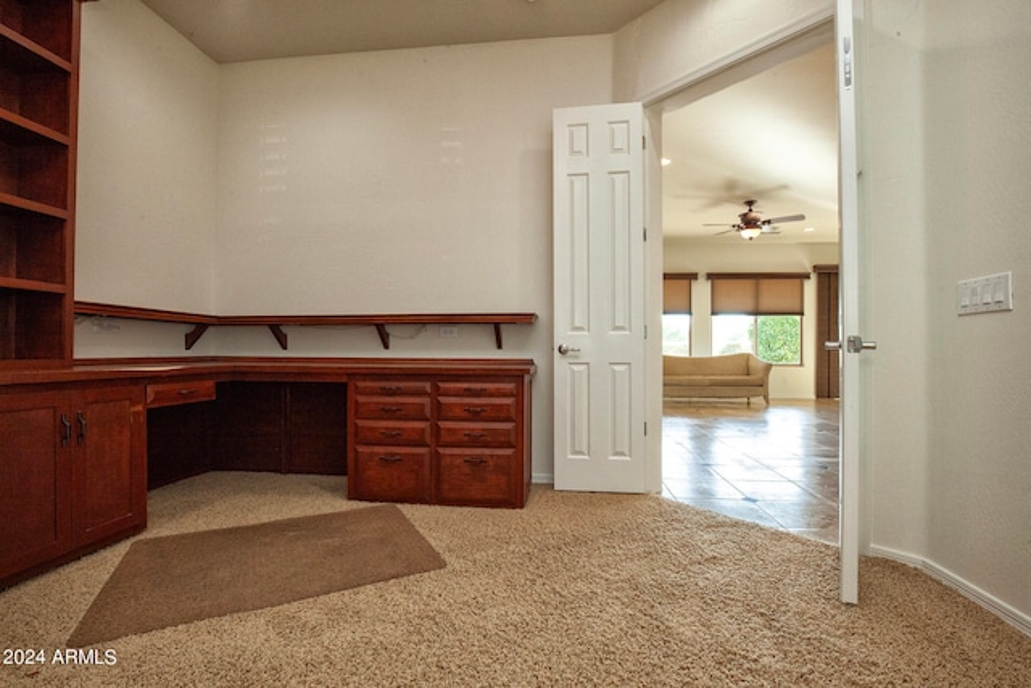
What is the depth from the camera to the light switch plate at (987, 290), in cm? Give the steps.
Opposite edges: (957, 293), (1012, 293)
True size across the line of sight ≈ 18.5 cm
Size in pixels = 1012 - 957 = 55 px
Focal length ≈ 510 px
Depth = focal length × true size / size in pixels = 510 × 18.5 / 55 = 171.5 cm
